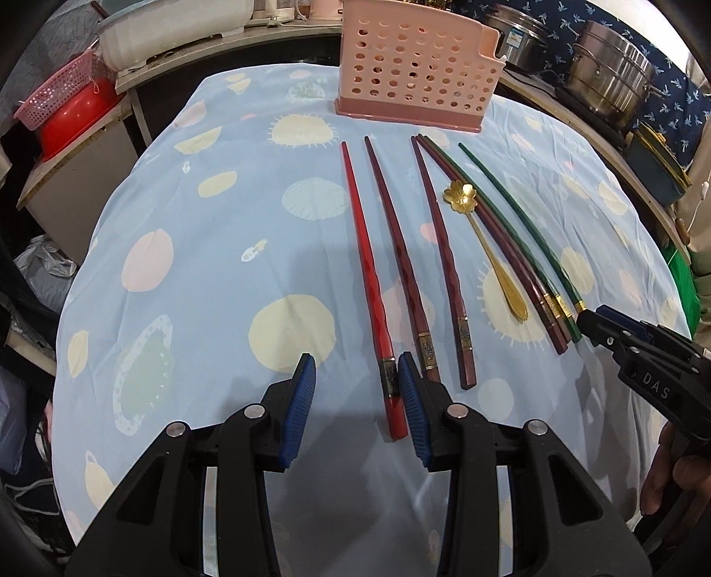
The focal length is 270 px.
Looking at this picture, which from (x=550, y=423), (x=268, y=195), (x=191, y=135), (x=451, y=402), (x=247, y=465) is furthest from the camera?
(x=191, y=135)

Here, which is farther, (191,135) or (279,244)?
(191,135)

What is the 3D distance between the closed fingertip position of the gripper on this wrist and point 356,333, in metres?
0.016

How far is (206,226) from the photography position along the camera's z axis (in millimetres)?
164

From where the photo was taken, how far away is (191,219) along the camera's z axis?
0.542 ft

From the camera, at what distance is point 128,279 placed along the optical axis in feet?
0.445

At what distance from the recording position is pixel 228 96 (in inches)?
10.29

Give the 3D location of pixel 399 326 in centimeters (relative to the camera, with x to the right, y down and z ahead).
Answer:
(2.4, 2.1, 14.6)

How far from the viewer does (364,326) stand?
5.70 inches

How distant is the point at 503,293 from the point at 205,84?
51.7cm

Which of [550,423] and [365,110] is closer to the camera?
[550,423]

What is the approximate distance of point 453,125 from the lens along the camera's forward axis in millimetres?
272

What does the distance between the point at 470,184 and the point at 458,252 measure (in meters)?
0.081

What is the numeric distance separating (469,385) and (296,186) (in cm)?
17.7

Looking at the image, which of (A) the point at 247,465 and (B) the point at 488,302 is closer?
(A) the point at 247,465

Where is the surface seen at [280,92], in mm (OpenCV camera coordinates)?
(-99, -256, 280)

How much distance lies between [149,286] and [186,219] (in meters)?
0.056

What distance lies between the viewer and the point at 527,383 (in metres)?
0.134

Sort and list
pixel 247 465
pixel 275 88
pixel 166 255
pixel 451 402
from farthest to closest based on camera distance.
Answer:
pixel 275 88 → pixel 166 255 → pixel 451 402 → pixel 247 465

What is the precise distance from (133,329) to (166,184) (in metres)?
0.130

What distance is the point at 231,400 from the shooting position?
11.5 cm

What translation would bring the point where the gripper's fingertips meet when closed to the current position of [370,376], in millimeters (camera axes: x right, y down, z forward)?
(7, 9, 0)

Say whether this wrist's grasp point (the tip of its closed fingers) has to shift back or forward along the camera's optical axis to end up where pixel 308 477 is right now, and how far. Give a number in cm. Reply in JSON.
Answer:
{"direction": "back", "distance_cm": 2.9}

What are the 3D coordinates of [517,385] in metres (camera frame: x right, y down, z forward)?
(0.095, 0.057, 0.133)

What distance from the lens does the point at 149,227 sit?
0.158 meters

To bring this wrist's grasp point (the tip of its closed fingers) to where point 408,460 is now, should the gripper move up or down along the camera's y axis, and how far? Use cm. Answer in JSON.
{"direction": "down", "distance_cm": 4.7}

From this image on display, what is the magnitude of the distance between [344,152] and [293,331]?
0.166 metres
